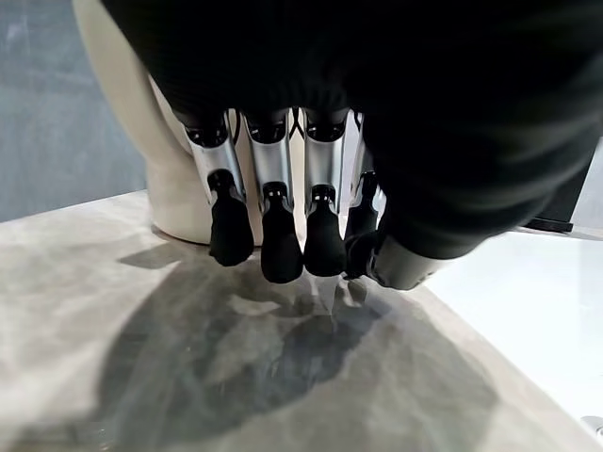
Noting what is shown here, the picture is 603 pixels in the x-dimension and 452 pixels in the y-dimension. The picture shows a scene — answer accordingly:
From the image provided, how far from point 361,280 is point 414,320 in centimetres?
2.8

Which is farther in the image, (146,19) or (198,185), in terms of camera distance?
(198,185)

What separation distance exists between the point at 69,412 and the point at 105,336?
0.03 m

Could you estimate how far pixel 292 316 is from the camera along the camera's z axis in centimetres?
10.9

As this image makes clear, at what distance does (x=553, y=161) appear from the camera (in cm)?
5.1

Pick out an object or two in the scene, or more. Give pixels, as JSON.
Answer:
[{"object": "cup", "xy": [175, 179]}]

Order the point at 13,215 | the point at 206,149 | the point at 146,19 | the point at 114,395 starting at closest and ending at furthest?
the point at 146,19 → the point at 114,395 → the point at 206,149 → the point at 13,215

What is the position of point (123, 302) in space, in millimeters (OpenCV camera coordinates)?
(-69, 22, 111)

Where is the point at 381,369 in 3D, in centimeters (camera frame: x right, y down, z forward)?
(2.5, 4.4, 10.2)

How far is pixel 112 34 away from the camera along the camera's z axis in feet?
0.34

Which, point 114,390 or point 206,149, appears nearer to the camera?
point 114,390

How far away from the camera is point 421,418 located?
0.09 meters

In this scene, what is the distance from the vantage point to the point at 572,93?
4.1 centimetres

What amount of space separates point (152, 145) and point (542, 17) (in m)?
0.13

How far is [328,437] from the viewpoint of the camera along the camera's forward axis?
0.08m

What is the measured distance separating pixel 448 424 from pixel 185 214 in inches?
5.42

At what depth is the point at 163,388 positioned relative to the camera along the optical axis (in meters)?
0.08

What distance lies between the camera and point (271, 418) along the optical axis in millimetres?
79
